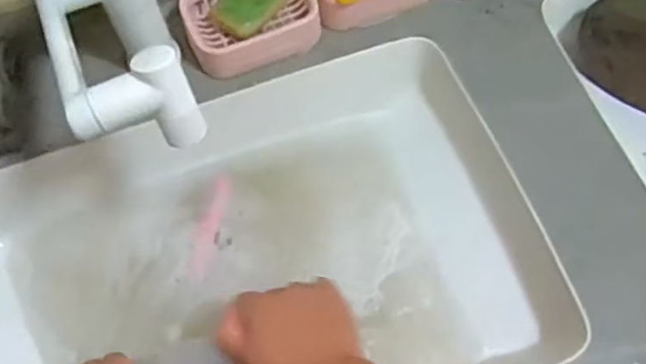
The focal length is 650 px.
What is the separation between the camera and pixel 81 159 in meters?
0.640

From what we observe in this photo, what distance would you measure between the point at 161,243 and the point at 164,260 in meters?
0.017

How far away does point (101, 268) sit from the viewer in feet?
2.124

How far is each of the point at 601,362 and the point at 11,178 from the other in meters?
0.544

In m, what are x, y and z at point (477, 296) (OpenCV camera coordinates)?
(0.149, 0.111, 0.615)

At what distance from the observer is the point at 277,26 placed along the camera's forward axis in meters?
0.642

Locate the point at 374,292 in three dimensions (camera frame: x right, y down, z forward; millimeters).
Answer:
(51, 108, 625)

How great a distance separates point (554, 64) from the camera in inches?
25.64

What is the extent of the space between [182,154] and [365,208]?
190 mm

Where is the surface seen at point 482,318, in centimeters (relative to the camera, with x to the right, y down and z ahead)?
(15.2, 13.0, 60.5)

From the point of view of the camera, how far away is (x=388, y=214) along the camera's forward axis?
661 mm

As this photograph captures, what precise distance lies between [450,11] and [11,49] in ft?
1.395

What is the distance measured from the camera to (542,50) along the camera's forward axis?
0.656m

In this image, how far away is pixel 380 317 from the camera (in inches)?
24.18

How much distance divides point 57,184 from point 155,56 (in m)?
0.253

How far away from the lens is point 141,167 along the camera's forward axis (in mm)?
656

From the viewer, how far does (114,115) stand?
439mm

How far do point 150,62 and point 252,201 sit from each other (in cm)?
24.7
